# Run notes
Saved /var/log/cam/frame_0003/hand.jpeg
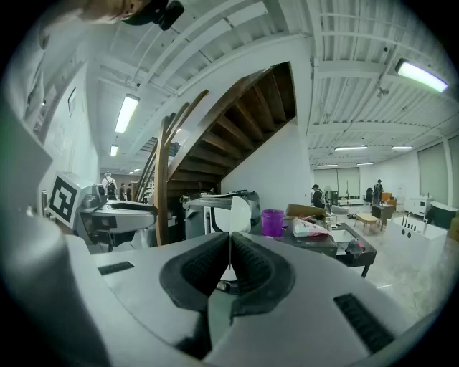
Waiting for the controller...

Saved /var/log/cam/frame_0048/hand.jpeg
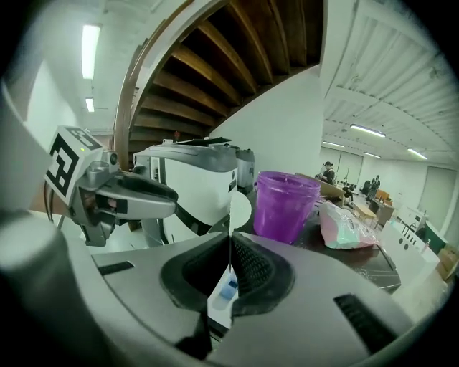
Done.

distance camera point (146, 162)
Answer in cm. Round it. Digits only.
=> 52
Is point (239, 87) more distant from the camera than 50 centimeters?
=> yes
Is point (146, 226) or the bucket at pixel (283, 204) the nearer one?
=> bucket at pixel (283, 204)
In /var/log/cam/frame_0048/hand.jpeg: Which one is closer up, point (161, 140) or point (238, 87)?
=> point (238, 87)
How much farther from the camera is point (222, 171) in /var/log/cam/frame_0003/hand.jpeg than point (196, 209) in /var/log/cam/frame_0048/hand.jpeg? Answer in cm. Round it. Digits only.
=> 191
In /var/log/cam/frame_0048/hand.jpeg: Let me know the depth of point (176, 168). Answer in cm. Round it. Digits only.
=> 47
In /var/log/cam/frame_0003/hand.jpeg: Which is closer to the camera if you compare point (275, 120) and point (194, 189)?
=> point (275, 120)
